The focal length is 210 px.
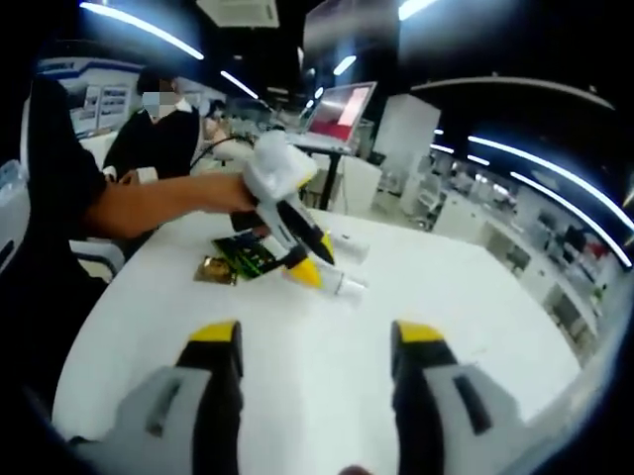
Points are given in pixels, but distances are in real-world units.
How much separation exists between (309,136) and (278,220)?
1.907 feet

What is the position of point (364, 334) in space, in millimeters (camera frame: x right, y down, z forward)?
(63, 133, 246)

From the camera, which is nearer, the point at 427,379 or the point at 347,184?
the point at 427,379

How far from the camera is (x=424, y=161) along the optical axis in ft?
11.490

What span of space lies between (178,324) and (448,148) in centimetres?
603.3

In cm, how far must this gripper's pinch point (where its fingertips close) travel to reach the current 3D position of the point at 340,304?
17.1

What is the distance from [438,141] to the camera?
4.478 m

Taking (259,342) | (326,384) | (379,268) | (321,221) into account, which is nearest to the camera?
(326,384)

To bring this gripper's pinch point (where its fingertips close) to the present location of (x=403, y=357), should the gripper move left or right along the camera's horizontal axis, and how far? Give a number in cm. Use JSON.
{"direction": "right", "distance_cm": 2.8}

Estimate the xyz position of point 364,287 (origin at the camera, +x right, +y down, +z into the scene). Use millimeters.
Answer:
(73, 82, 306)

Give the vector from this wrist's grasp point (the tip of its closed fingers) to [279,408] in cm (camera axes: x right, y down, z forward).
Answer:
(-4.5, 10.8, 1.3)

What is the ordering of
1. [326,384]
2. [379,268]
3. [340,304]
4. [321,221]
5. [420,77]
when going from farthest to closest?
[420,77], [321,221], [379,268], [340,304], [326,384]

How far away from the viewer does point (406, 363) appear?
0.234 ft

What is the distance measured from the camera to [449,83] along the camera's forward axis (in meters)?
2.390

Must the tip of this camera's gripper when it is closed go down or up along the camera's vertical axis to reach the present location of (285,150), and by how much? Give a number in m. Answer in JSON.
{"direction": "up", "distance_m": 0.151}

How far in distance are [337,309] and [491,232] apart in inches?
108.40

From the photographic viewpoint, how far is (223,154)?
2069mm

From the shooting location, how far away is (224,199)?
0.776 ft

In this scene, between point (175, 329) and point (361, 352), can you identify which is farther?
point (361, 352)

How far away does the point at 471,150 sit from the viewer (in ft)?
12.809

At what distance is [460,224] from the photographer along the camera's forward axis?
88.90 inches

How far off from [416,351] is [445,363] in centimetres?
1.6

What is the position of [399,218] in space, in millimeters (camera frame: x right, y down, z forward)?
(1426, -272, 3349)

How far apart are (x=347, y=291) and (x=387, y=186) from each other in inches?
151.19

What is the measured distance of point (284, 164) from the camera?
0.745 ft

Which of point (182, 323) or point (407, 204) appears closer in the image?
point (182, 323)

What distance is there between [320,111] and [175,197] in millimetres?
751
